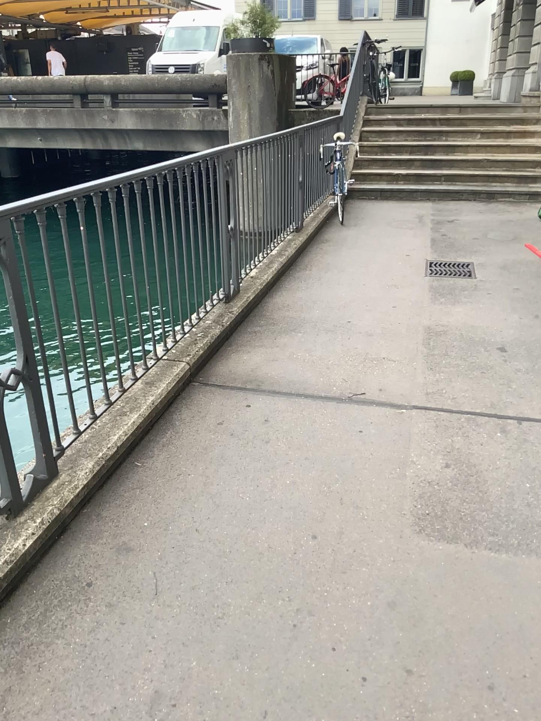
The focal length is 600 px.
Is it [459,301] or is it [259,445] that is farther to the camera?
[459,301]

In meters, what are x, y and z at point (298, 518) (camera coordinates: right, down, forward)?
(0.11, 0.62, 2.24)

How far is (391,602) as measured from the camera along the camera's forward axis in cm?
188

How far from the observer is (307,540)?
6.98 feet

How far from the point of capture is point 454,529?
2182 mm

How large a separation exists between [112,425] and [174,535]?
65cm

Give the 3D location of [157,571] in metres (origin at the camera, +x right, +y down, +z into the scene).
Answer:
(-0.37, 0.73, 2.00)

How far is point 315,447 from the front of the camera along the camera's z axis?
2689 millimetres

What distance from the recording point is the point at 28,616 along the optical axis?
183cm

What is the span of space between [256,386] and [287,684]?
180 centimetres

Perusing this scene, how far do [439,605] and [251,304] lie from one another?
9.77 feet

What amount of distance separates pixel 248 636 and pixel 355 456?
1.04m

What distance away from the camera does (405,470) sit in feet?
8.28

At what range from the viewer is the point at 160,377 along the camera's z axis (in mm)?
2986

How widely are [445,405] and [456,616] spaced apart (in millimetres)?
1358

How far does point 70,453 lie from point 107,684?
39.3 inches

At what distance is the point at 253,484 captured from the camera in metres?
2.43

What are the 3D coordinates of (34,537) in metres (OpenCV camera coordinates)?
(-0.79, 0.62, 2.01)

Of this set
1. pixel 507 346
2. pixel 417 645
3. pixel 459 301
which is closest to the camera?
pixel 417 645

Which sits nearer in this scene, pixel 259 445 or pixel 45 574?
pixel 45 574

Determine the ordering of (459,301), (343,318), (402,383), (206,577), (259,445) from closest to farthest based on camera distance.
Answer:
(206,577), (259,445), (402,383), (343,318), (459,301)

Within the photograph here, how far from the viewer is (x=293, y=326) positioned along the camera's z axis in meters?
4.05

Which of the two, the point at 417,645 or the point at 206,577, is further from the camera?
the point at 206,577
